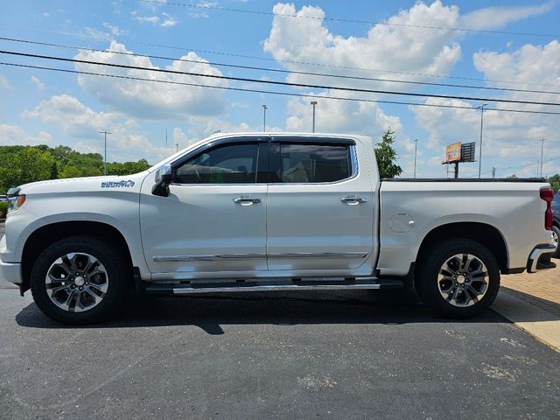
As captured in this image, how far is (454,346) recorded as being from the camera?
13.1ft

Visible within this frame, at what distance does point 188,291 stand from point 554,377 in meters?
3.25

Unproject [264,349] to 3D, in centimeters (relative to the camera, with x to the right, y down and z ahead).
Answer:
(-14, 125, 384)

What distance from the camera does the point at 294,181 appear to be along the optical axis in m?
4.60

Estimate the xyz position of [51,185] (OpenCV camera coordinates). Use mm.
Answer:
(-2351, -256, 4406)

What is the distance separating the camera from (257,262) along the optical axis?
4512mm

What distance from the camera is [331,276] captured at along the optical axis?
464 centimetres

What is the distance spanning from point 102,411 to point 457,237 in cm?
384

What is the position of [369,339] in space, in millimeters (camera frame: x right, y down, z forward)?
(857, 1242, 4098)

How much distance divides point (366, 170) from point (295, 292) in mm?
2056

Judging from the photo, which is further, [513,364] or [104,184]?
[104,184]

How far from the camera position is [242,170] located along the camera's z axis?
459 centimetres

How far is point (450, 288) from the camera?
15.3 feet

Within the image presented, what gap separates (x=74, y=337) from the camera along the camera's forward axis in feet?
13.5

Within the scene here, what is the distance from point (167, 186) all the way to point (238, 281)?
1.22 m

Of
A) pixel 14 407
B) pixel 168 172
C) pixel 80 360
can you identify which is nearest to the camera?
pixel 14 407

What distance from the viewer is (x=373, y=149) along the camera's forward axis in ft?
16.0

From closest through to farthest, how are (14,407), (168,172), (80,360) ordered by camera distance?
(14,407)
(80,360)
(168,172)

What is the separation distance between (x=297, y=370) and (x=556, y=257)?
8.05 m

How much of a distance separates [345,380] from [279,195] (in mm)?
1939

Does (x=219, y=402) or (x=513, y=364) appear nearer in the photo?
(x=219, y=402)

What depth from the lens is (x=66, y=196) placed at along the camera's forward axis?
170 inches

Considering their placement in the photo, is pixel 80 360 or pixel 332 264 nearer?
pixel 80 360
